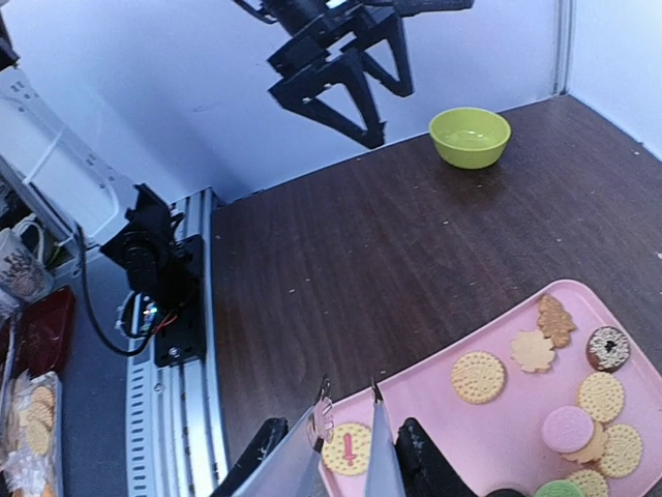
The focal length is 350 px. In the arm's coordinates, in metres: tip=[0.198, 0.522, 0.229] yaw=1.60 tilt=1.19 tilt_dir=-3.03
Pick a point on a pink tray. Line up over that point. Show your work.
Pink tray: pixel (490, 442)
Spot straight below the gripper: (397, 484)
Gap right in the picture ≈ 0.081 m
Gap up in the picture ≈ 0.024 m
Picture right, in the arm's axes = (cos(yaw), sin(yaw)) = (cos(1.60), sin(1.60)) = (-0.029, 1.000)
Picture up, in the arm's axes = (-sin(yaw), cos(yaw)) = (-1.000, -0.029)
Move = gap right · picture right + gap up · picture up = 0.081 · (-0.029, 1.000) + 0.024 · (-1.000, -0.029) = (-0.026, 0.080) m
New position = tip + move = (0.198, 0.522) + (-0.026, 0.080) = (0.172, 0.602) m
Distance to move = √((-0.026)² + 0.080²) = 0.084 m
Lined up already (within 0.02 m)? 0.084 ≥ 0.02, so no
